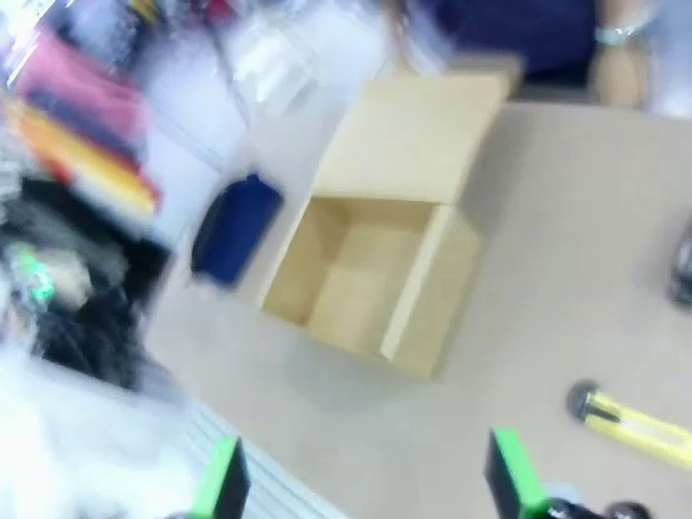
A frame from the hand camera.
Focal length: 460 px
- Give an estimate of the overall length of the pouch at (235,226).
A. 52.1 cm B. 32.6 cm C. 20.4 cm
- C.
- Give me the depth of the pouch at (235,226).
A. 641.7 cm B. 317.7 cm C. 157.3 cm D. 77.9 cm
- D.
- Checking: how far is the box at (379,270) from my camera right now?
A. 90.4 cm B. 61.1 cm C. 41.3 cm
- B.
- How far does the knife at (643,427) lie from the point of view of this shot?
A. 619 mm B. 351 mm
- B.
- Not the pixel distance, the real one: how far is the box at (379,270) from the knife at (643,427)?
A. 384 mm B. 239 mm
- A.
